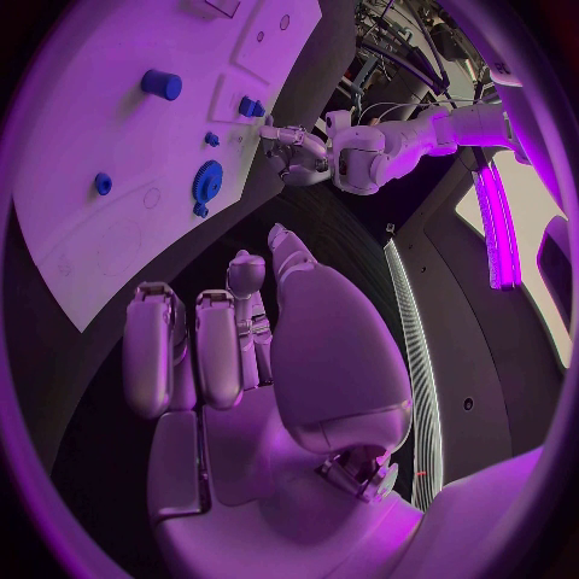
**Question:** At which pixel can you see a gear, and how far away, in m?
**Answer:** (206, 183), 0.2 meters

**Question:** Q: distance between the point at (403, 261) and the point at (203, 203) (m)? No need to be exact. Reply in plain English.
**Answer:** It comes to 2.8 meters.

